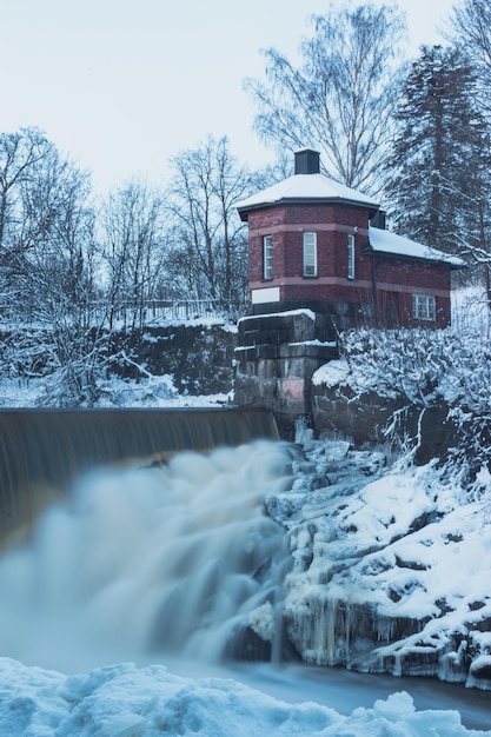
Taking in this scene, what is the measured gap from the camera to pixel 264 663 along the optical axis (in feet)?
32.2

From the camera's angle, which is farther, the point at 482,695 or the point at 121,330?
the point at 121,330

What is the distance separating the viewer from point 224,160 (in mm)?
39594

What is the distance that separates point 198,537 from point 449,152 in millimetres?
20539

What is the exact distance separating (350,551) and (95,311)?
15.8 meters

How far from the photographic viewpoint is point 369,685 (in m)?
8.91

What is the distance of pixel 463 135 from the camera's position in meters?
21.5

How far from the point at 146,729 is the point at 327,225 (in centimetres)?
1640

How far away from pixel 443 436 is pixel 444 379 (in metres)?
0.94

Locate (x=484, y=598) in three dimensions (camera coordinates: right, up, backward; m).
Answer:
(2.81, -2.71, -9.45)

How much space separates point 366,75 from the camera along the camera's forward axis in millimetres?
28281

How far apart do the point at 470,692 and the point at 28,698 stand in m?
5.27

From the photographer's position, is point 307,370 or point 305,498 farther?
point 307,370

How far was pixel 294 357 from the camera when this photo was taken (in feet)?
56.3

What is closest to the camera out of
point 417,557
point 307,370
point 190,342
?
point 417,557

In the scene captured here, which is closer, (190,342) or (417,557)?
(417,557)

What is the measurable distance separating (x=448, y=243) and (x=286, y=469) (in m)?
18.0

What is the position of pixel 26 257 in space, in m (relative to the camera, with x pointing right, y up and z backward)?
(-6.28, 3.19, -23.02)

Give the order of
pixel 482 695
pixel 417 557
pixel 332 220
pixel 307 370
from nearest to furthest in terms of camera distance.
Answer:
pixel 482 695
pixel 417 557
pixel 307 370
pixel 332 220

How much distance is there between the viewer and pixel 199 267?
37.8 m

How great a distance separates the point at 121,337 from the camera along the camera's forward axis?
25547 mm

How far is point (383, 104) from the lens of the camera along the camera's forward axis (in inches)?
1120

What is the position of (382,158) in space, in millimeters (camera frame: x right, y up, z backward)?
(5015, 7717, -29469)
